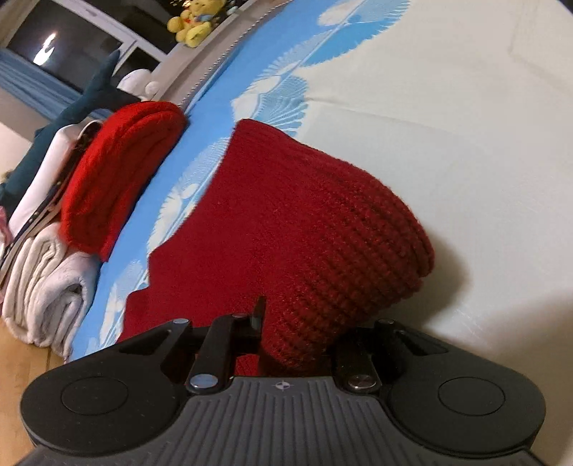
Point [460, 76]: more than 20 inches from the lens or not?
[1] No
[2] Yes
[1] No
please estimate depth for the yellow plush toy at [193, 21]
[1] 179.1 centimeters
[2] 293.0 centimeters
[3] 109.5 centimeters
[3] 109.5 centimeters
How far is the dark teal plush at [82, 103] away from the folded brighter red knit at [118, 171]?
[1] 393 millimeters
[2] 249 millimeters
[1] 393 millimeters
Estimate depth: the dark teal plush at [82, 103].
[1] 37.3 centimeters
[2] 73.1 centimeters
[2] 73.1 centimeters
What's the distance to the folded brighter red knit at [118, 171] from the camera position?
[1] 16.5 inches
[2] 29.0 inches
[2] 29.0 inches
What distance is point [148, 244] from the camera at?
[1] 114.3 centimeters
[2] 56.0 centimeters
[2] 56.0 centimeters
